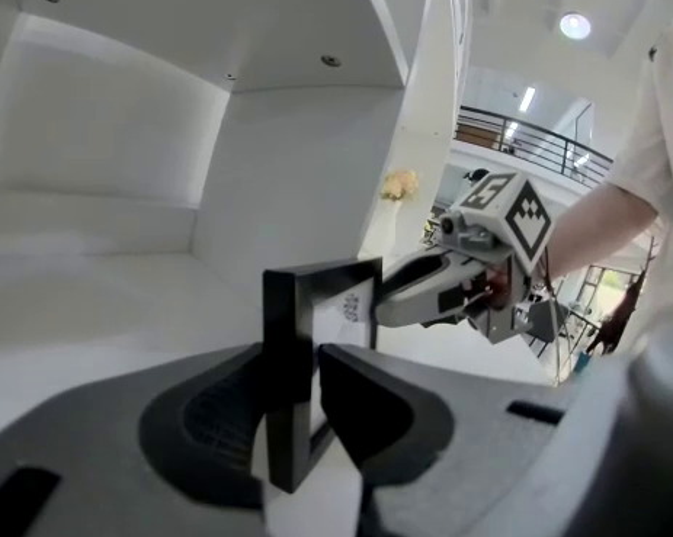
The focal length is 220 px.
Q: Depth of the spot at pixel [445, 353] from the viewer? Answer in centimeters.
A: Maybe 30 cm.
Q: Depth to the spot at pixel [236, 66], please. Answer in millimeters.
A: I'd say 139 mm.
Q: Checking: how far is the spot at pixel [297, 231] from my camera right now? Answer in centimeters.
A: The spot at pixel [297, 231] sits about 19 cm away.
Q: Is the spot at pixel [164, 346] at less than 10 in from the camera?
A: yes
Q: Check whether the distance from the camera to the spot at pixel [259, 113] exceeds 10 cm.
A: yes
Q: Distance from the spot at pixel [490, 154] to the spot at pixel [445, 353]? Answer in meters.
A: About 4.88 m, straight-line.
